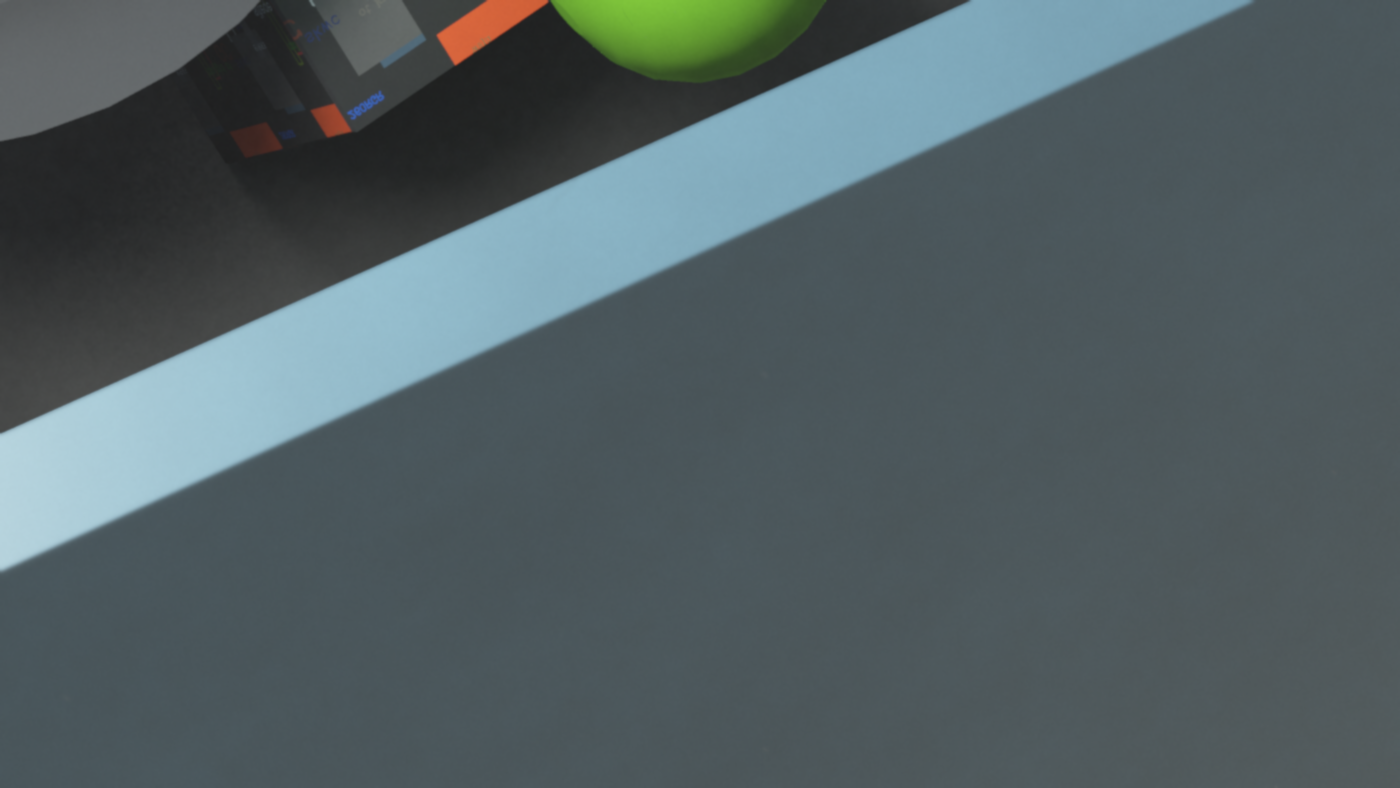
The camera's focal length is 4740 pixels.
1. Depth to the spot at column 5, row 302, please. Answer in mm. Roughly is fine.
1197
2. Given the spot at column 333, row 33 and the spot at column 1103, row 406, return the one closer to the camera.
spot at column 1103, row 406
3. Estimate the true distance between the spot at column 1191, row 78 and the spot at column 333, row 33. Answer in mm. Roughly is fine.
462
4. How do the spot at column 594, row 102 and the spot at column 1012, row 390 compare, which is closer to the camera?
spot at column 1012, row 390
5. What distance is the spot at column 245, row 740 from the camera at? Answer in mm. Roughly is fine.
705
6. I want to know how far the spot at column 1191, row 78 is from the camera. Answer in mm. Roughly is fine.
697
